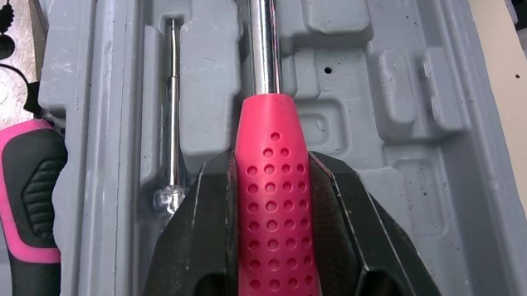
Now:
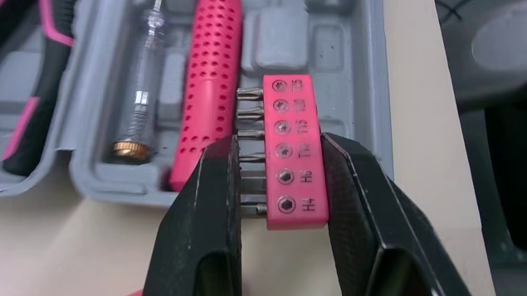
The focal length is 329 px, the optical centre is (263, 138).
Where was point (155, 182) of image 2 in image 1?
out of view
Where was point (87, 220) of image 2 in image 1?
out of view
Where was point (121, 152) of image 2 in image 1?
out of view
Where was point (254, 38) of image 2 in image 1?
hidden
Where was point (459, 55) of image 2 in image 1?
hidden
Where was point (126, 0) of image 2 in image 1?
[129, 179]
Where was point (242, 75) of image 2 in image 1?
hidden
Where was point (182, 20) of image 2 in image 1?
hidden
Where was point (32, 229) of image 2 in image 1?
out of view
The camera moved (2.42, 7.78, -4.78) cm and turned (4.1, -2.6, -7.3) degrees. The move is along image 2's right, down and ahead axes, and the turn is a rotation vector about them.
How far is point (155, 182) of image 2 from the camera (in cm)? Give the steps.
In image 1: out of view, so can't triangulate
Depth ≈ 12.3 cm
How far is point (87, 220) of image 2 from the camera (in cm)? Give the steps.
In image 1: out of view, so can't triangulate
Depth ≈ 13.7 cm
